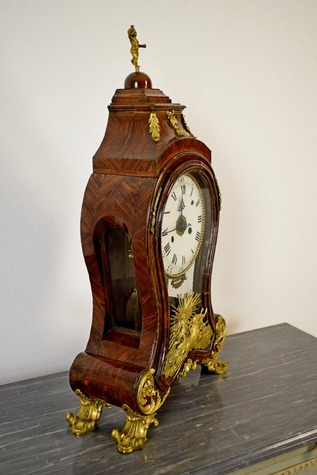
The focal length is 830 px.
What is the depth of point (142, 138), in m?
1.415
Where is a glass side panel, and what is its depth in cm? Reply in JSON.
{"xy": [123, 280], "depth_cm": 149.2}
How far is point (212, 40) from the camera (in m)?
1.800
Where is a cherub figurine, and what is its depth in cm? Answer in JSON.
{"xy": [135, 47], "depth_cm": 146.1}
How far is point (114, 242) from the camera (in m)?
1.474
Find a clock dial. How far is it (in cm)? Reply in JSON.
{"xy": [181, 226], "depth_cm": 149.7}
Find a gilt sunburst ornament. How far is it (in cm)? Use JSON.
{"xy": [186, 331], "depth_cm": 154.1}
